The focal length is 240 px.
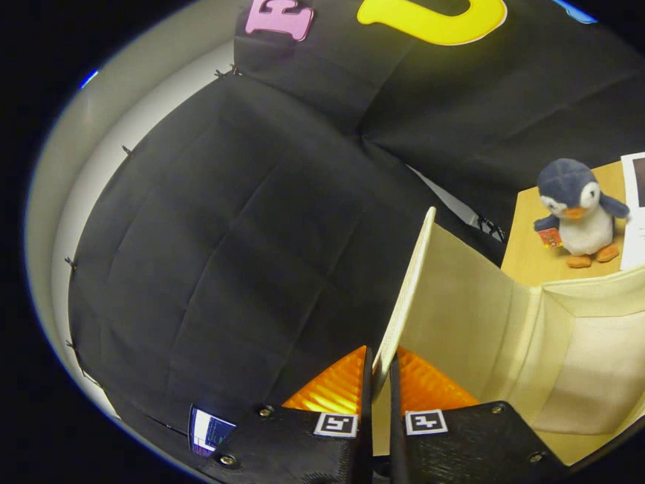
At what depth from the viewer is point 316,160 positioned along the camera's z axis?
30.66 inches

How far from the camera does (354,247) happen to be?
766 millimetres

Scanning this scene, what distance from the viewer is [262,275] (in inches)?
27.58

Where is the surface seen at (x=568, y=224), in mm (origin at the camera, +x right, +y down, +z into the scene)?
(387, -41, 242)

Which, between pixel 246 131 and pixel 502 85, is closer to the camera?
pixel 502 85

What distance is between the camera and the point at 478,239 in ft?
2.763

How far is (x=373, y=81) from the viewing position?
0.576m

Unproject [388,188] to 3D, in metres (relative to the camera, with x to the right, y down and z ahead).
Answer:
(0.222, -0.217, 0.809)

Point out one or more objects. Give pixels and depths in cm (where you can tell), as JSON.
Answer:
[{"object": "box", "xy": [566, 346]}, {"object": "wooden tabletop", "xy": [526, 259], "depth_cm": 43.1}, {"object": "small lit screen", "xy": [209, 429]}, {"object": "plush penguin", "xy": [579, 212], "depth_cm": 19.2}]

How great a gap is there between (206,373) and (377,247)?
746mm

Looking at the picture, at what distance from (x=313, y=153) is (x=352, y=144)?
0.145 m

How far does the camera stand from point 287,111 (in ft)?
2.569

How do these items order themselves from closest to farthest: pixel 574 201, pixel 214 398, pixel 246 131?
pixel 574 201 → pixel 214 398 → pixel 246 131

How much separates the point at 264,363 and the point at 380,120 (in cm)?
97.2

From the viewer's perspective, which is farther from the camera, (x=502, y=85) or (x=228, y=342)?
(x=228, y=342)

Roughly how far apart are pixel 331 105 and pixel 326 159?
246mm

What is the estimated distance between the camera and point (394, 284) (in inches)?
30.44

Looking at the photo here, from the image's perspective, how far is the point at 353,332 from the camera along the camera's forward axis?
0.717 meters
